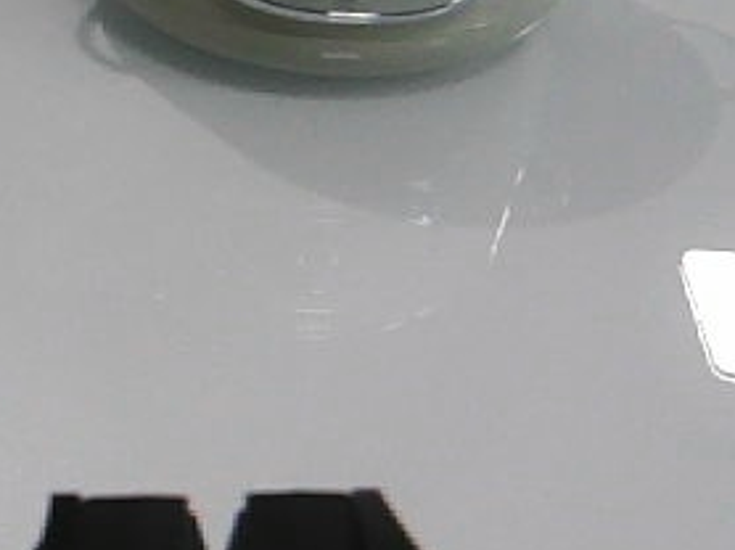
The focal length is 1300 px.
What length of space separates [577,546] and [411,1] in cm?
23.9

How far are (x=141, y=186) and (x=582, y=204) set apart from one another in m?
0.182

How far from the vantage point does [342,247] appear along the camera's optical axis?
1.667 ft

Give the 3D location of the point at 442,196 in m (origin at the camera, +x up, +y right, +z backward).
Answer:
(0.032, 0.031, -0.543)

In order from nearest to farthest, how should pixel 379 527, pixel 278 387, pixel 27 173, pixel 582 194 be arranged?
pixel 379 527, pixel 278 387, pixel 27 173, pixel 582 194

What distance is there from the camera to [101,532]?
10.6cm

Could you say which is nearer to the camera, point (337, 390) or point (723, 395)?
point (337, 390)

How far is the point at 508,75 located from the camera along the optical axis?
0.629 metres

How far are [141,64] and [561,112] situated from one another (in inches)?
7.63

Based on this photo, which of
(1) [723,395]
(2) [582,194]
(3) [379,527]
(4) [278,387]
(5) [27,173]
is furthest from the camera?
(2) [582,194]

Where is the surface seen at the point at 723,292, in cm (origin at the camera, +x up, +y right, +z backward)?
(-0.6, 13.4, -52.1)

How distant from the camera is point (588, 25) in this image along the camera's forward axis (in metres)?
0.675

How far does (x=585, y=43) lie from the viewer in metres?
0.660

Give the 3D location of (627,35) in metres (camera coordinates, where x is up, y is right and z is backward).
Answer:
(0.120, 0.129, -0.672)

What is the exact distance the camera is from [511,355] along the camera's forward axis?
0.473 meters

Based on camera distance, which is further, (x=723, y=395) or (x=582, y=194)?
(x=582, y=194)

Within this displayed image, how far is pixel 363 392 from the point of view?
1.466ft

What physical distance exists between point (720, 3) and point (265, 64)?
0.881 ft

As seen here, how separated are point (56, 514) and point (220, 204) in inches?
16.10

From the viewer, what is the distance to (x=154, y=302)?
0.467m

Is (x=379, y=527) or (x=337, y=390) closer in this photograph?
(x=379, y=527)

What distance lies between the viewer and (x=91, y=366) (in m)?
0.439

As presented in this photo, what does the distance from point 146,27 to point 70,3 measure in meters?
0.044
